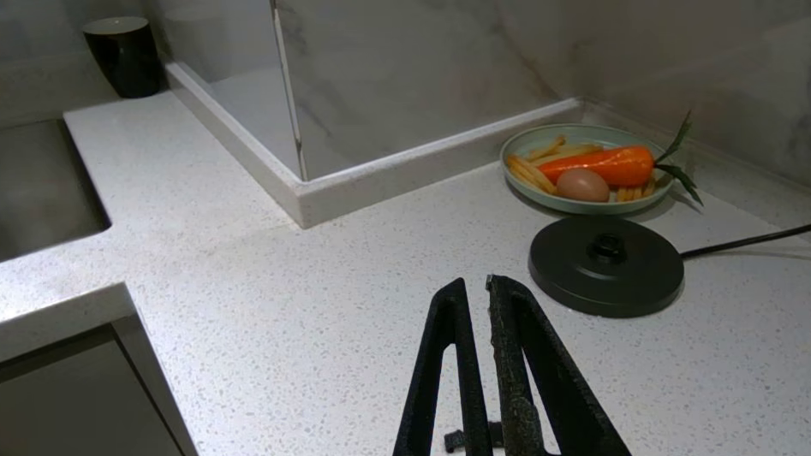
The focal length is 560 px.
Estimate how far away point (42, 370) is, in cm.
54.0
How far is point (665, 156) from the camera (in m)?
0.61
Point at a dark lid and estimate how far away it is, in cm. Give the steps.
Position in the image: (605, 262)
Opposite edges: (530, 254), (682, 279)
Span in the image = √((682 - 530)² + (279 - 254)²) = 154 px
Physical span ≈ 13.9 cm
Depth = focal length · physical span / span in the image = 560 · 13.9 / 154 = 50.5 cm
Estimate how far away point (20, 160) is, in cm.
83.5
